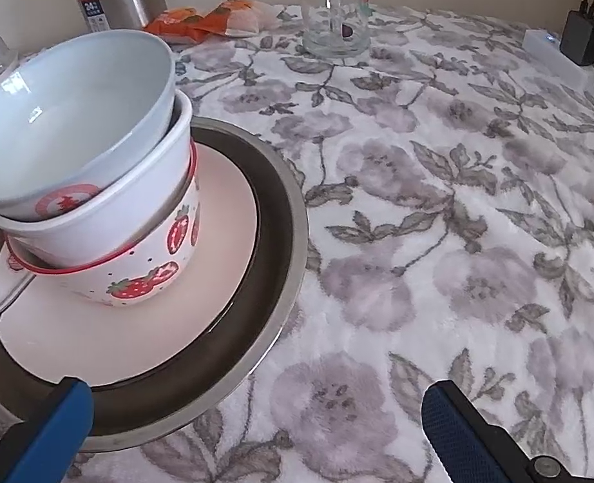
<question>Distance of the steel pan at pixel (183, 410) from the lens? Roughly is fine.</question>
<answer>roughly 15cm</answer>
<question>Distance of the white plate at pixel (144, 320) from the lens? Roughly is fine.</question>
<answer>roughly 19cm</answer>
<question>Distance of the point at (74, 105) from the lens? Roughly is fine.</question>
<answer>roughly 18cm</answer>
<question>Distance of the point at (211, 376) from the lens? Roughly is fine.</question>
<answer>roughly 16cm</answer>
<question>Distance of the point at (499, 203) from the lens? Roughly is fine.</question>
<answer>roughly 28cm</answer>
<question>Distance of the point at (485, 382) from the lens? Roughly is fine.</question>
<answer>roughly 21cm</answer>
